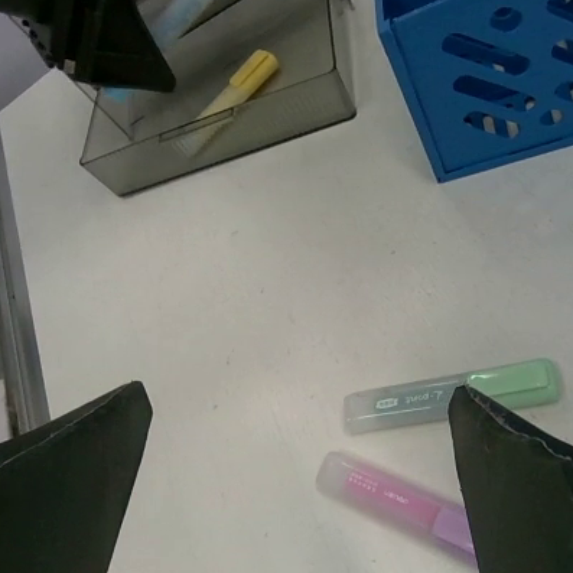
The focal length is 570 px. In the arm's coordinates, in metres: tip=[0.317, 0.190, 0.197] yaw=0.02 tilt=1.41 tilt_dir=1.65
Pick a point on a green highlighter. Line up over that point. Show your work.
Green highlighter: at (528, 384)
Where the gripper would land: (435, 518)
Error right in the image ~ 0.055 m
Error up in the image ~ 0.062 m
Image right, in the arm's axes = (cos(yaw), sin(yaw)) = (cos(0.02), sin(0.02)) = (1.000, 0.020)
Image up, in the arm's axes = (-sin(yaw), cos(yaw)) = (-0.020, 1.000)
Move = error right * image right + error up * image up = 0.055 * (1.000, 0.020) + 0.062 * (-0.020, 1.000) = (0.054, 0.063) m
New position = tip + move = (0.317, 0.190) + (0.054, 0.063) = (0.371, 0.253) m
Distance to move = sqrt(0.054**2 + 0.063**2) = 0.083 m
Lined up to begin with (within 0.02 m)? 0.083 >= 0.02, so no
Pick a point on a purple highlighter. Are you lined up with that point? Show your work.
Purple highlighter: at (352, 479)
Where the gripper would land: (435, 518)
Error right in the image ~ -0.045 m
Error up in the image ~ 0.026 m
Image right, in the arm's axes = (cos(yaw), sin(yaw)) = (cos(0.02), sin(0.02)) = (1.000, 0.020)
Image up, in the arm's axes = (-sin(yaw), cos(yaw)) = (-0.020, 1.000)
Move = error right * image right + error up * image up = -0.045 * (1.000, 0.020) + 0.026 * (-0.020, 1.000) = (-0.046, 0.025) m
New position = tip + move = (0.317, 0.190) + (-0.046, 0.025) = (0.271, 0.215) m
Distance to move = sqrt((-0.046)**2 + 0.025**2) = 0.052 m
Lined up (within 0.02 m)? 0.052 >= 0.02, so no
